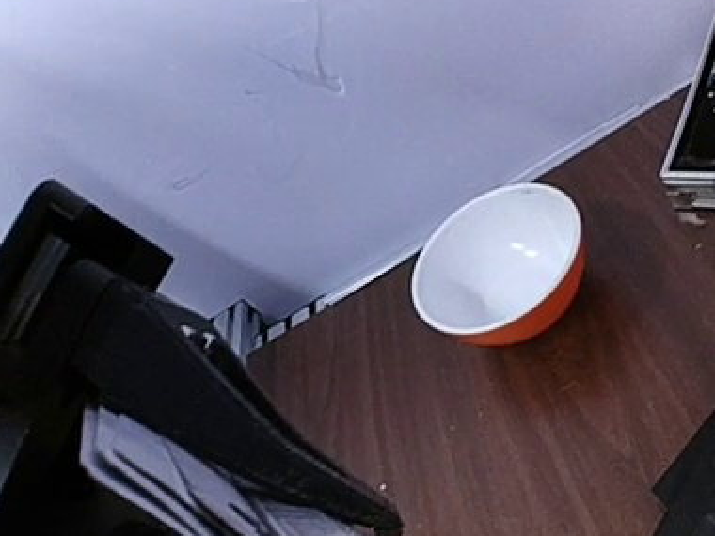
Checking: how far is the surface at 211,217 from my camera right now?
Estimated at 584 mm.

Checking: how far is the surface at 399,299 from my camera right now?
Estimated at 505 mm.

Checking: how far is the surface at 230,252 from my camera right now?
Estimated at 611 mm.

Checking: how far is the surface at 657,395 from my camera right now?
Estimated at 318 mm.

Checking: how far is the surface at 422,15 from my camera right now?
Estimated at 478 mm.

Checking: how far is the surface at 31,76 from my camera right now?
Estimated at 482 mm.

